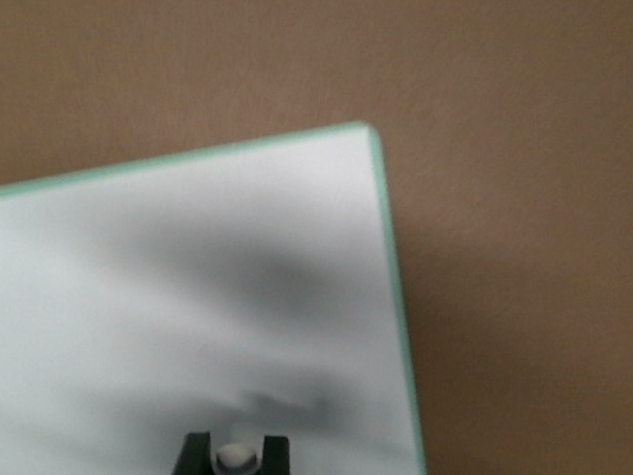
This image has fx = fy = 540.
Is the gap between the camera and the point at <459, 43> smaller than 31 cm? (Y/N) Y
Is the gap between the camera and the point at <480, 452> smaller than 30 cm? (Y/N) Y
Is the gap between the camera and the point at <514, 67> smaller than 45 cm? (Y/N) Y
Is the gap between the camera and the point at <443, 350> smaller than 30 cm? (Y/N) Y
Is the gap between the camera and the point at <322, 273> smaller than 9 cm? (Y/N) N
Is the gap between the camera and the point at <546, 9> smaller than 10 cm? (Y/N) N
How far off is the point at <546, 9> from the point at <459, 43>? Roughly 3.5 cm.
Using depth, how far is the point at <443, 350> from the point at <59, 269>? ~16.3 cm
